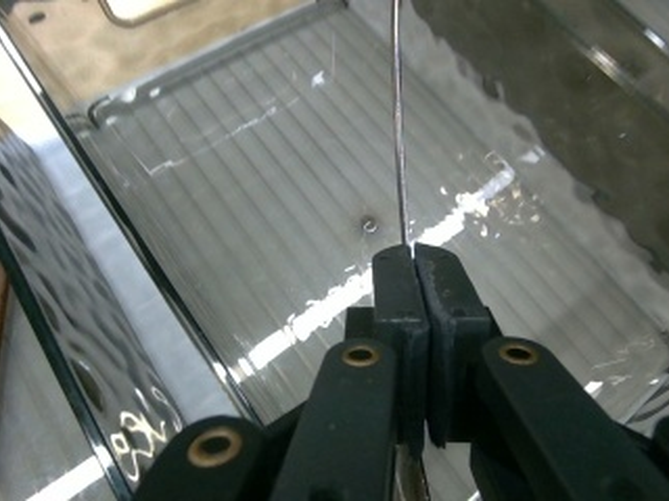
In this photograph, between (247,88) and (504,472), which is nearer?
(504,472)

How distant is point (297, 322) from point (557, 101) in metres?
0.14

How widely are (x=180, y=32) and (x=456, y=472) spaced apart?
0.760ft

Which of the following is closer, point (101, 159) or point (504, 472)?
point (504, 472)

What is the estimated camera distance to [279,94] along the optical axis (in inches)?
9.12

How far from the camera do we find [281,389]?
7.00 inches

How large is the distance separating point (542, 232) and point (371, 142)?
9.1 cm

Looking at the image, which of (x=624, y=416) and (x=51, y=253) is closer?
(x=51, y=253)

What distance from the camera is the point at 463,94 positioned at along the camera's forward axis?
0.743 ft

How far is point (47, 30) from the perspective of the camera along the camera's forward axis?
18.8 cm

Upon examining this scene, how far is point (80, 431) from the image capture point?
172 millimetres

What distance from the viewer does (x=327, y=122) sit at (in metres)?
0.23

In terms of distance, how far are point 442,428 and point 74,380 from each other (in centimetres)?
8.2

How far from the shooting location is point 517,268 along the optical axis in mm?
195

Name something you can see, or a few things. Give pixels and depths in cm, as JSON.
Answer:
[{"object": "ribbed bin floor", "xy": [243, 209], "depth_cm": 20.7}]

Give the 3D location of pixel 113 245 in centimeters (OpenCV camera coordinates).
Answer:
(-9.3, -0.2, 20.1)

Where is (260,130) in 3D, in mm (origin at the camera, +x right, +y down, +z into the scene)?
(-35, -58, 224)

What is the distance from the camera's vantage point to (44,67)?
19.8cm
